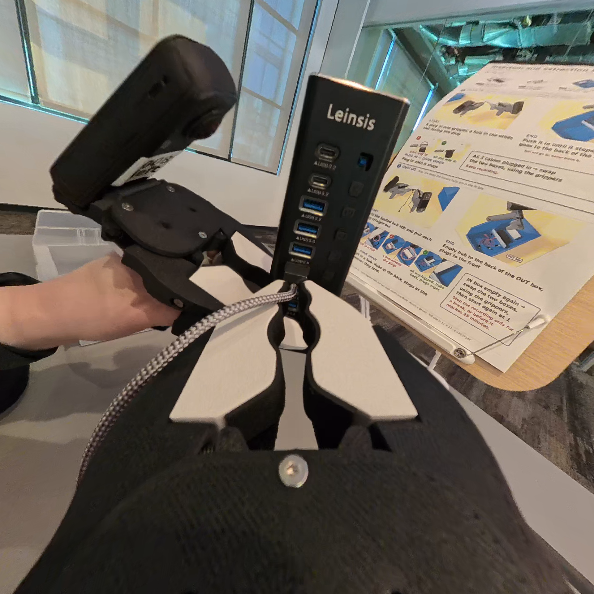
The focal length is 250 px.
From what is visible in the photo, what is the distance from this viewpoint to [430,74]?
13.493ft

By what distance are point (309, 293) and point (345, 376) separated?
4.8 cm

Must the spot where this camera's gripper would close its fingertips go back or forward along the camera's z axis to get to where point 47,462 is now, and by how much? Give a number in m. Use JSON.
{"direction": "forward", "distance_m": 0.065}

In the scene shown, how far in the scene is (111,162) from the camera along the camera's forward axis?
124 mm

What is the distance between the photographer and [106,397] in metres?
0.27

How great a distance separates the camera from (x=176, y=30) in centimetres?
205.4

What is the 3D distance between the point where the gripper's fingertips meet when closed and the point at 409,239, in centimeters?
29.0

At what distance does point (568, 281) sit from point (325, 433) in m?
0.32

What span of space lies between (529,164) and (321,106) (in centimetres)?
33.7

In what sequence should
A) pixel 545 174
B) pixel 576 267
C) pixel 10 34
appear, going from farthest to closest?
pixel 10 34 > pixel 545 174 > pixel 576 267

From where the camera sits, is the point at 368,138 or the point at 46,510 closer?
the point at 368,138

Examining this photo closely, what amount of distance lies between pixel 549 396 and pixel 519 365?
2.55 m

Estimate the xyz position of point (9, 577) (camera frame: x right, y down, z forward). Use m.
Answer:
(-0.182, 0.177, 0.158)

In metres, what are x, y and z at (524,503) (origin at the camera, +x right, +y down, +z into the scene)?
(0.284, 0.257, 0.311)

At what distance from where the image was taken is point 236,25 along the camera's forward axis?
7.492 ft

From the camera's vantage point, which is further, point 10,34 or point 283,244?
point 10,34

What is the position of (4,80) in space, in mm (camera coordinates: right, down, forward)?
(-1940, -1436, 1653)

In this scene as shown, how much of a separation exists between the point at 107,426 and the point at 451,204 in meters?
0.41

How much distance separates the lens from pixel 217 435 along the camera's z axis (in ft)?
0.20

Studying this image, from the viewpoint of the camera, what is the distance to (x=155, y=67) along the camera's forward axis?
0.10 m

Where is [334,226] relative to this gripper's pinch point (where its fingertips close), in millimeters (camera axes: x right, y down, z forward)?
(23, -35, 1)

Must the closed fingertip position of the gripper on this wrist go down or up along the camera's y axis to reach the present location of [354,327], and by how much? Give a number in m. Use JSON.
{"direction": "down", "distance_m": 0.018}

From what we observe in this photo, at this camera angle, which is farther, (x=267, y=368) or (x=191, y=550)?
(x=267, y=368)

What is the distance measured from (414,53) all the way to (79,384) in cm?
539.5

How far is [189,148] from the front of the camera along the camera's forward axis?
2543 mm

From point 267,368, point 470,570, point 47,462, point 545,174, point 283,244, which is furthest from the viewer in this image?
point 545,174

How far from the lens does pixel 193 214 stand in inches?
6.70
